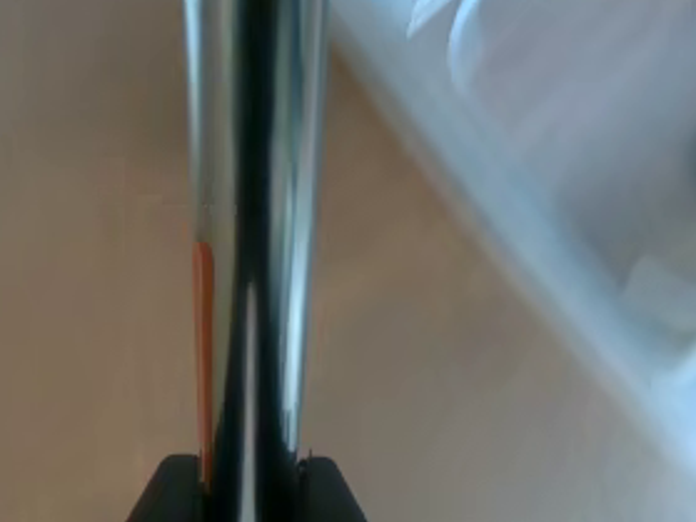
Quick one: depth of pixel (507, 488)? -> 30.0 centimetres
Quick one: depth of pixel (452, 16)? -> 30.8 centimetres
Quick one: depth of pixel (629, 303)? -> 29.2 centimetres
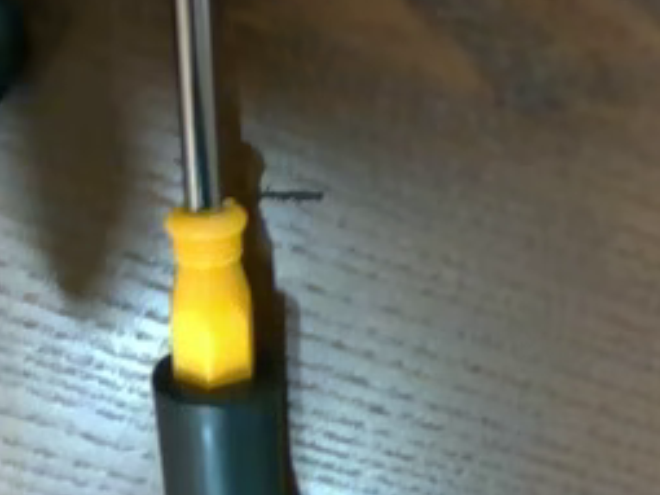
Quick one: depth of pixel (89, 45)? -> 11.1 centimetres
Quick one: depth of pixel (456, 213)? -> 12.0 centimetres
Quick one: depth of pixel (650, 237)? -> 12.1 centimetres
